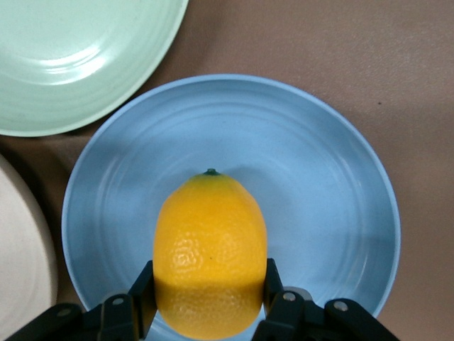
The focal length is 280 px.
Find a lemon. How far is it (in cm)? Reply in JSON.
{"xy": [210, 246], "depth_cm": 12.0}
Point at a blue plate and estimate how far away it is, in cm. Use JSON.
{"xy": [317, 180], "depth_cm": 15.9}
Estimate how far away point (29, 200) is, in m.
0.169
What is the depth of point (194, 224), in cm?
12.3
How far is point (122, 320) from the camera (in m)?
0.097
